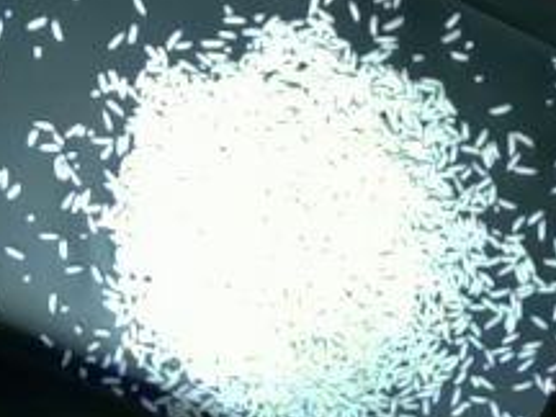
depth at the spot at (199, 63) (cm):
26.1
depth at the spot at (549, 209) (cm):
26.0
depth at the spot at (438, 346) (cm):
27.4
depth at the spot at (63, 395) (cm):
28.8
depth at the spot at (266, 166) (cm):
26.6
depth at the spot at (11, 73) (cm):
26.9
